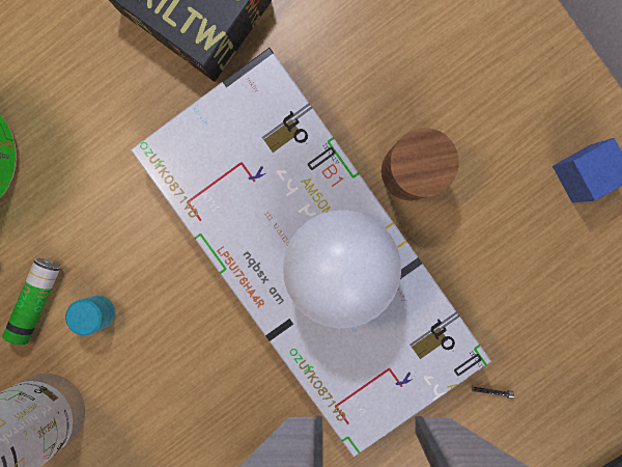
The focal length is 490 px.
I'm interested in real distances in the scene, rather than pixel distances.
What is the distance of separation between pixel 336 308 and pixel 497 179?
141mm

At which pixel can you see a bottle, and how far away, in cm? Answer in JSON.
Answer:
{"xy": [5, 443], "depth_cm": 22.6}

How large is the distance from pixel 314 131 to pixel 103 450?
9.07 inches

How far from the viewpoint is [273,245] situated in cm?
26.4

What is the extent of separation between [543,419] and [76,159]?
32.1cm

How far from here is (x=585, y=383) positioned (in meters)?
0.288

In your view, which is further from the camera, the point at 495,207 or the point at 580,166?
the point at 495,207

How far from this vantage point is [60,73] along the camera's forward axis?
0.292 metres

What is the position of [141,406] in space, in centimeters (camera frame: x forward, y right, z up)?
(29.5, -10.3, -10.5)

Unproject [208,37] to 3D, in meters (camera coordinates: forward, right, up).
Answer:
(0.262, -0.054, 0.103)

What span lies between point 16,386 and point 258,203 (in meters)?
0.170

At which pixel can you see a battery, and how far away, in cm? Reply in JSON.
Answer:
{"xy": [31, 301], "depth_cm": 28.1}

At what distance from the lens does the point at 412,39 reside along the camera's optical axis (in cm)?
28.7

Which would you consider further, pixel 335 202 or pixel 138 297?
pixel 138 297

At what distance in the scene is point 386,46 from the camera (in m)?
0.288

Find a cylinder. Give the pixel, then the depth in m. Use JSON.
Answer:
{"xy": [420, 164], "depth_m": 0.249}

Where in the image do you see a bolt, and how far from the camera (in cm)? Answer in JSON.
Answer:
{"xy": [496, 392], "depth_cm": 28.6}

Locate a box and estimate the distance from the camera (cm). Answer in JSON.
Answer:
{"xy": [247, 221], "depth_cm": 26.4}

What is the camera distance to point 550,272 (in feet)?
0.944

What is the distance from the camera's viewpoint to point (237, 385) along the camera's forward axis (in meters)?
0.293

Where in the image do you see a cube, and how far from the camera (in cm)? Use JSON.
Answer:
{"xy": [594, 171], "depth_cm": 26.2}

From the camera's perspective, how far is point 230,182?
26.4cm
